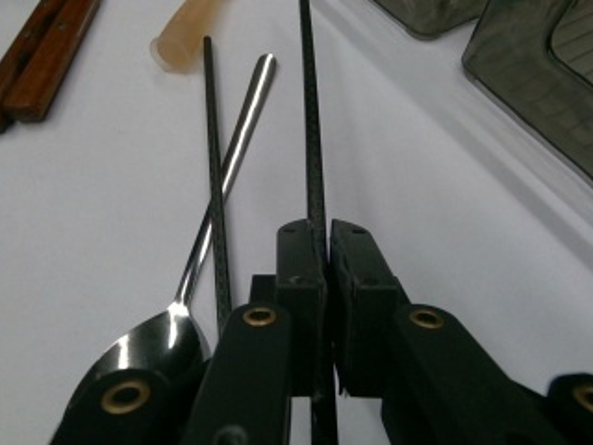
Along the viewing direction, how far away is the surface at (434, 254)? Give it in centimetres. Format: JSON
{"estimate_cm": 14.9}
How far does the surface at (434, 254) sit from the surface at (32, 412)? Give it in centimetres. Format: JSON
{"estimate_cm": 14.3}
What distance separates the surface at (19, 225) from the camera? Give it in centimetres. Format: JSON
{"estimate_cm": 15.6}
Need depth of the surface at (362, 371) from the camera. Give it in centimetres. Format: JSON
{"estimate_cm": 7.6}
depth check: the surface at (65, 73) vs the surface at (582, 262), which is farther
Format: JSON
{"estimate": "surface at (65, 73)"}
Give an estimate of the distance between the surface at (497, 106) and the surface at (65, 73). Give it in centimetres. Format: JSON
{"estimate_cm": 21.2}
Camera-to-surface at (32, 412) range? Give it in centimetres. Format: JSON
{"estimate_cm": 12.1}
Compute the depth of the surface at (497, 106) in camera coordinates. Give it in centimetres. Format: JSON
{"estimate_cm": 18.7}
